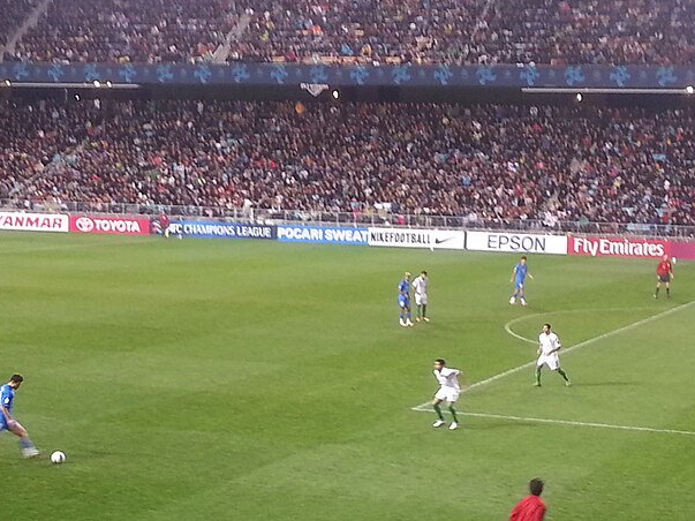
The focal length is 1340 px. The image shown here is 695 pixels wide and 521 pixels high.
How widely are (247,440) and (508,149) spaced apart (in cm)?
5213

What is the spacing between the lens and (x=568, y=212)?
215 feet

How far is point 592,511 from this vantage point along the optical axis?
747 inches

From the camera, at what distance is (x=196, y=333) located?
3414 centimetres

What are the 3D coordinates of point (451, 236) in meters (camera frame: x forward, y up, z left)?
(62.40, 1.09, -4.82)

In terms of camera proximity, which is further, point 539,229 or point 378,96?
point 378,96

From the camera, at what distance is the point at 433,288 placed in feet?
152

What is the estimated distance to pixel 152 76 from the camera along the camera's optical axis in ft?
251

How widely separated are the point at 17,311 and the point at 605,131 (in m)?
42.4

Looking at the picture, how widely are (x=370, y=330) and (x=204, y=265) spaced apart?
17403mm

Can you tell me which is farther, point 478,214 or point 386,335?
point 478,214

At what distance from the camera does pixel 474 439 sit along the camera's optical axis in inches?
919

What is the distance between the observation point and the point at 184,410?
2479 cm

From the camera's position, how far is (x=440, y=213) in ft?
218

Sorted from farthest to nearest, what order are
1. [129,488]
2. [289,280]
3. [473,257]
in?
[473,257]
[289,280]
[129,488]

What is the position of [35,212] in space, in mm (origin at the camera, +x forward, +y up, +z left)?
(69365, 2437, 16021)

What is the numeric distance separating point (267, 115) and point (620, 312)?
4303 cm

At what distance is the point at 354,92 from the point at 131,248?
24048 millimetres

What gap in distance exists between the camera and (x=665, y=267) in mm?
44183

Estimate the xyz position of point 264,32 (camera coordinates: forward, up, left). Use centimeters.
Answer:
(7849, 1312, 479)

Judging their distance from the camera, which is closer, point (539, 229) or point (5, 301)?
point (5, 301)

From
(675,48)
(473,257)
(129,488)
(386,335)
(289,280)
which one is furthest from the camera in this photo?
(675,48)

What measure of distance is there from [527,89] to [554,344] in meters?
45.6
